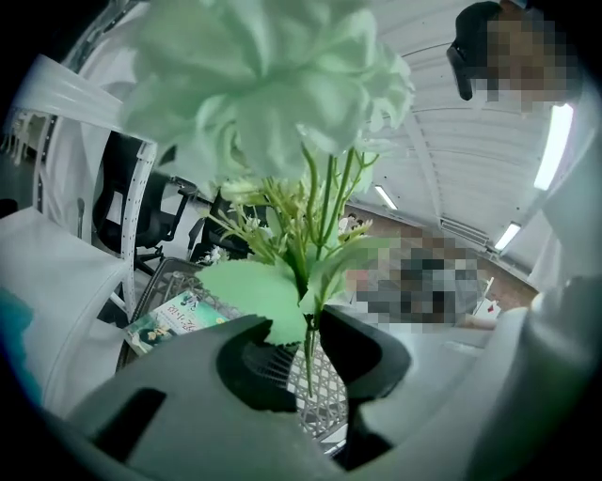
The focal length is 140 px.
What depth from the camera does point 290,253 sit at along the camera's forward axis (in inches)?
3.79

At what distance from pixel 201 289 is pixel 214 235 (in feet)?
2.316

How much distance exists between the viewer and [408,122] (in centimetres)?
130.9

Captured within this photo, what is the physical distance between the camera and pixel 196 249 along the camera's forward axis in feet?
2.755

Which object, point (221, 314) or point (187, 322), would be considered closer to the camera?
point (187, 322)

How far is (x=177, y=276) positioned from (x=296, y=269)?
1.585 feet

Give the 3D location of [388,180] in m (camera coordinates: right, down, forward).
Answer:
(2.152, -1.535, 3.309)

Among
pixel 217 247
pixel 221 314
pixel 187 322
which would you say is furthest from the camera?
pixel 217 247

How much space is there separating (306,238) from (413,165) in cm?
324.3

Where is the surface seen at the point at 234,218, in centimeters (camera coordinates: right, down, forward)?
(-55.0, -15.6, 101.7)

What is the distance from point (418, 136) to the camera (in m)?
1.457

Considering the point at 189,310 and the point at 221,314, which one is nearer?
the point at 189,310

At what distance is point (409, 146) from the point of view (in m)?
1.805

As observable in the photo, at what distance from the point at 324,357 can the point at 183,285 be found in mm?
491

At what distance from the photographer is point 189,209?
2550mm

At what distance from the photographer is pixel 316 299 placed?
3.54 inches

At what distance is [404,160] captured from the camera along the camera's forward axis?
2.188 metres
